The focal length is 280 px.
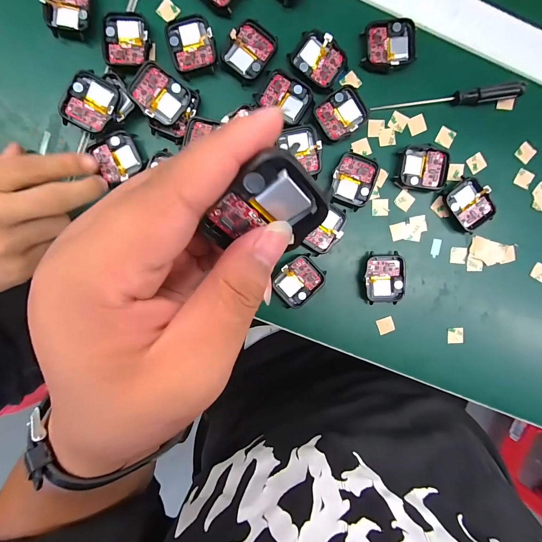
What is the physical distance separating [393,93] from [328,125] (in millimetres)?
69

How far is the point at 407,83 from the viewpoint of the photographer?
249 millimetres

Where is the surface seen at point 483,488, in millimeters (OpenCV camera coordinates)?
(178, 182, 237)

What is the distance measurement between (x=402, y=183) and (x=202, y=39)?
213 mm

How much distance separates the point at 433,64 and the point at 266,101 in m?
0.151

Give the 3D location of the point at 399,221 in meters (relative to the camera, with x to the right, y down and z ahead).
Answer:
(0.119, -0.047, 0.261)

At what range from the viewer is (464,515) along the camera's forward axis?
8.42 inches

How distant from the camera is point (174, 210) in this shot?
0.263 ft

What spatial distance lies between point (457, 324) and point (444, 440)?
0.106 metres

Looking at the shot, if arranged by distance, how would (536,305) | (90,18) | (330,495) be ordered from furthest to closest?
(536,305), (90,18), (330,495)

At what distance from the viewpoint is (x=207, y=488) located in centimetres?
19.7

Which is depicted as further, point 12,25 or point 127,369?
point 12,25

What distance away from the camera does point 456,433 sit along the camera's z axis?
0.267 metres

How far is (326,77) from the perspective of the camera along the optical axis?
0.788 feet

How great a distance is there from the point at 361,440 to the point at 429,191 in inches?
9.02

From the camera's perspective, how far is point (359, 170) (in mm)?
249

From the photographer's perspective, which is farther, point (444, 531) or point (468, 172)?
point (468, 172)

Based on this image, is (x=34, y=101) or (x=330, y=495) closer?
(x=330, y=495)

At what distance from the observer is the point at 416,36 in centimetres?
24.3

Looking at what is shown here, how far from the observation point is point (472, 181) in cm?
25.6

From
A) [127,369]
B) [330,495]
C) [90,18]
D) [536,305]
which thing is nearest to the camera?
[127,369]

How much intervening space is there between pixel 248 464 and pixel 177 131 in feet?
0.893

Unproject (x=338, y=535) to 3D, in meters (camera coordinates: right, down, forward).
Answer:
(0.038, 0.147, 0.156)
